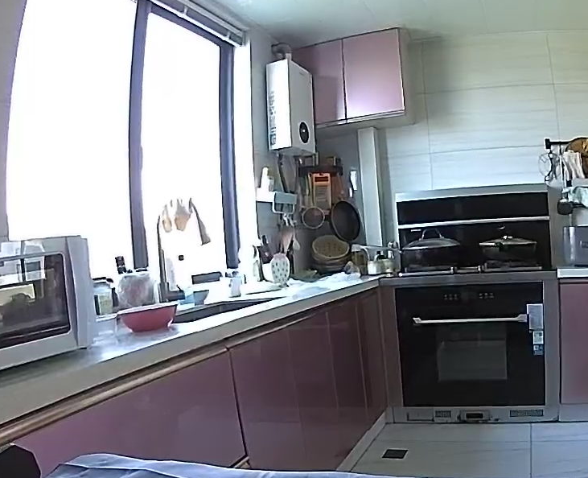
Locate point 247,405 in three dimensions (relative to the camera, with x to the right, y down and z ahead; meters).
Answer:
(-0.142, 0.456, 1.337)

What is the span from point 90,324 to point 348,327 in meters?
1.349

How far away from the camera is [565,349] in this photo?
2.102 meters

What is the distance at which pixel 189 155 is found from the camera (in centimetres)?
238.0

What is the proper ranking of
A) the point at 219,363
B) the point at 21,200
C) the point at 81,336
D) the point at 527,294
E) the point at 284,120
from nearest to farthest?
the point at 81,336 < the point at 219,363 < the point at 21,200 < the point at 527,294 < the point at 284,120

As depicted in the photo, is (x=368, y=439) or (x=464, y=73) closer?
(x=368, y=439)

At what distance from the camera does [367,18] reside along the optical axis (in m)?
2.710

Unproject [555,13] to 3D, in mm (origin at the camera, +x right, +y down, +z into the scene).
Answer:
(1405, -1427, 2426)

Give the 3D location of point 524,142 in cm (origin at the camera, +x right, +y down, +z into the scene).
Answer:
(134.9, -63.5, 274.1)

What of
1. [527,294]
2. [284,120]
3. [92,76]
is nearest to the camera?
[92,76]

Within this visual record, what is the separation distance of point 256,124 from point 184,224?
44.44 inches

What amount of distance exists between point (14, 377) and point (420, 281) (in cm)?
200.8

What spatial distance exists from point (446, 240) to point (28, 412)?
2.293m

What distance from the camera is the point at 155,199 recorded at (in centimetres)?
211.0

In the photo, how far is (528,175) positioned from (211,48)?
1.976 metres

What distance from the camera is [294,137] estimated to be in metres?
2.783

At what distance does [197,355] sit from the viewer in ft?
3.859

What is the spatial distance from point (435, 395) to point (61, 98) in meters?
2.233

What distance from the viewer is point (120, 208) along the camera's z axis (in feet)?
6.229

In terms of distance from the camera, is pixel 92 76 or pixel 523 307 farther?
pixel 523 307

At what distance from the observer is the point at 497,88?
111.12 inches

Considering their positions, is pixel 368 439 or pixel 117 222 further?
pixel 368 439

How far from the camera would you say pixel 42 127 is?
1.544 metres
